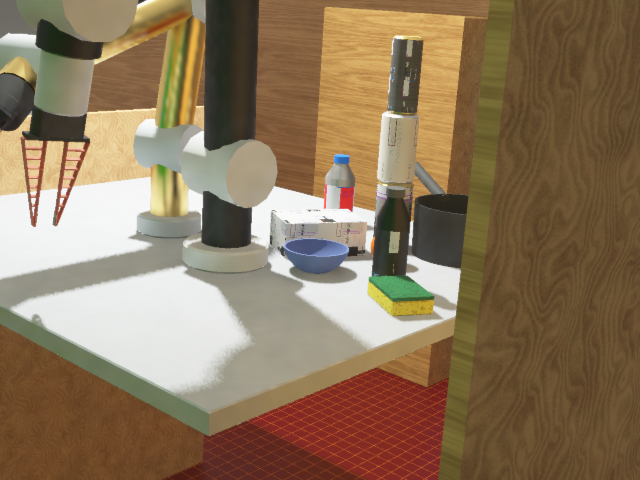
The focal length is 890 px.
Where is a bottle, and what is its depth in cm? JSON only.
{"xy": [391, 235], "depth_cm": 136.7}
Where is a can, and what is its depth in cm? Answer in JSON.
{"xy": [405, 75], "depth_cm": 153.2}
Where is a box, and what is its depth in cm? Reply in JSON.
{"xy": [318, 228], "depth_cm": 152.3}
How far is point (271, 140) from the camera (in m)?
5.549
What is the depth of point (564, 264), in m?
0.781
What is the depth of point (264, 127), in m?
5.559
